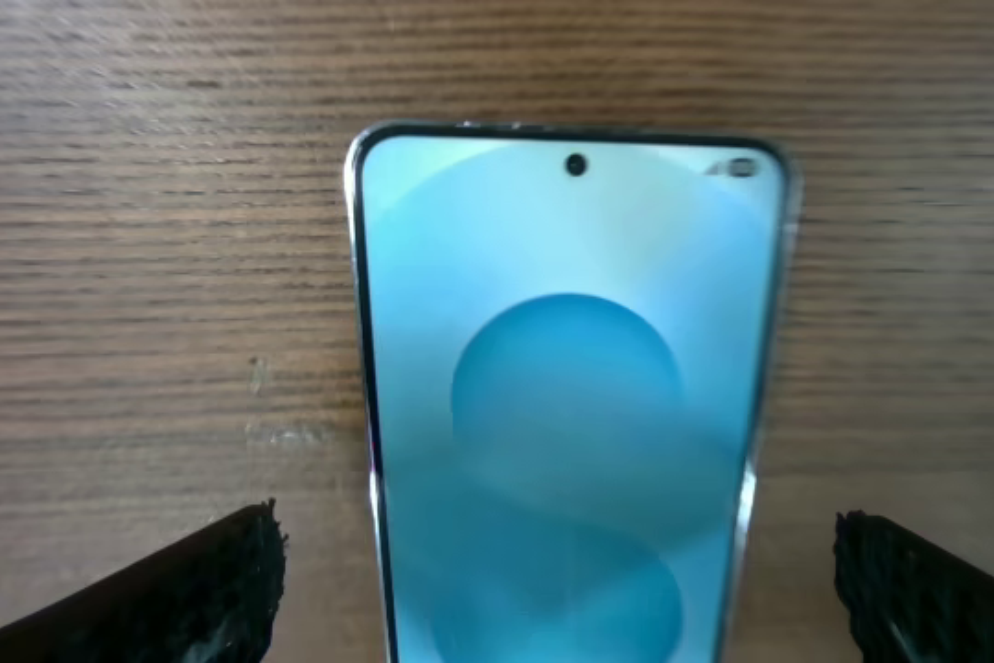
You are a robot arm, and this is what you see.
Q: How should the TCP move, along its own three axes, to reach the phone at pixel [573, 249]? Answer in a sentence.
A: That's 0.1cm to the right, 4.1cm up and 2.4cm forward.
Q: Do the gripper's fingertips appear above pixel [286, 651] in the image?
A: Yes.
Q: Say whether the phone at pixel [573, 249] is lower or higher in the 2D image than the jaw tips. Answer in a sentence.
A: In the 2D image, the phone at pixel [573, 249] appears higher than the jaw tips.
